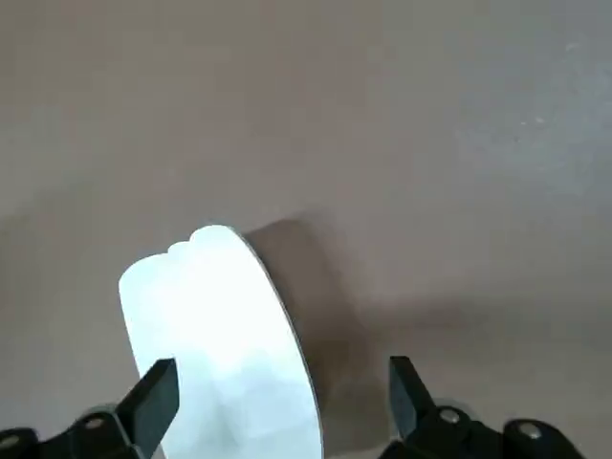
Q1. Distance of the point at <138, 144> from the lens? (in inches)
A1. 11.3 inches

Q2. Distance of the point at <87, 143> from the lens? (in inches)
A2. 12.1 inches

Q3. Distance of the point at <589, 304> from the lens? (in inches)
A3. 6.9 inches

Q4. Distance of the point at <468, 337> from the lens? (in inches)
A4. 7.7 inches

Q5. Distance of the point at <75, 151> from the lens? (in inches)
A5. 12.2 inches

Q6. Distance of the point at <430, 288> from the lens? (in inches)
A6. 8.0 inches

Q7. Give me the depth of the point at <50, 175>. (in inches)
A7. 12.6 inches

